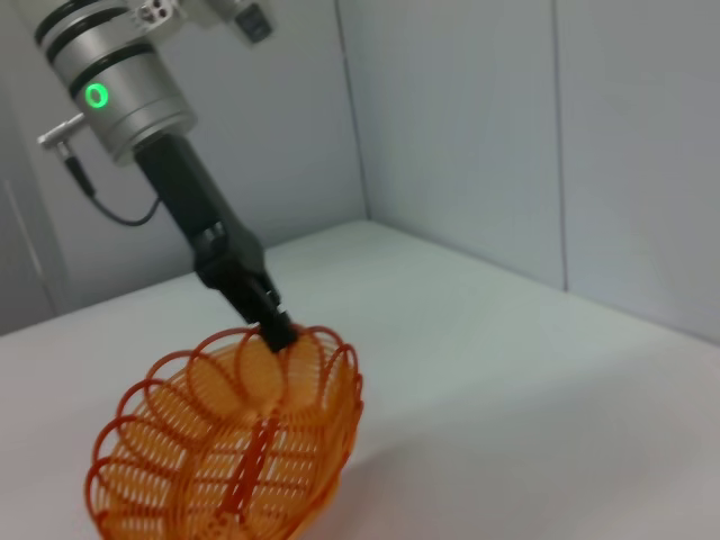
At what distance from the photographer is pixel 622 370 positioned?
0.485 meters

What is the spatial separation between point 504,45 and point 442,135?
14.2 cm

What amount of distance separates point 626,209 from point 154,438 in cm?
37.9

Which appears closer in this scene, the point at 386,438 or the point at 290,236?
the point at 386,438

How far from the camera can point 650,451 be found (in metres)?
0.400

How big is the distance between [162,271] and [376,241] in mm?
264

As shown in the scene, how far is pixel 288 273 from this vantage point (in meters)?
0.785

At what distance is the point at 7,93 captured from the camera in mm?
722

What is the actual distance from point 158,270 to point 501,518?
58.2 cm

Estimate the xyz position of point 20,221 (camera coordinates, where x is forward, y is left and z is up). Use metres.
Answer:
(0.893, 0.450, 0.066)

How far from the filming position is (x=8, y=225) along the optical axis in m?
0.901

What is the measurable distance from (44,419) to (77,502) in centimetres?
13.9

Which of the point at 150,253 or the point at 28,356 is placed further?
the point at 150,253

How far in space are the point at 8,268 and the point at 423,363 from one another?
649 millimetres

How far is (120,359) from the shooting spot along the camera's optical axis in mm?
646

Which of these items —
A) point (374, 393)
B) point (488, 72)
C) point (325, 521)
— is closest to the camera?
point (325, 521)

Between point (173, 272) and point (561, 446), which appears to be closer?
point (561, 446)

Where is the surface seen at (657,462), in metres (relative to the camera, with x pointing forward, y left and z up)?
(0.390, -0.164, -0.108)

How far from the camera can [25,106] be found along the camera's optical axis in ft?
2.374

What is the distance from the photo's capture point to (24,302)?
3.065ft

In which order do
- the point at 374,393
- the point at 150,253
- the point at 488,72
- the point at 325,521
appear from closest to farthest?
1. the point at 325,521
2. the point at 374,393
3. the point at 488,72
4. the point at 150,253

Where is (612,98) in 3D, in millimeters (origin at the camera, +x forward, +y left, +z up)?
(507, -181, 128)

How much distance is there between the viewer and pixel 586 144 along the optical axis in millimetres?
545
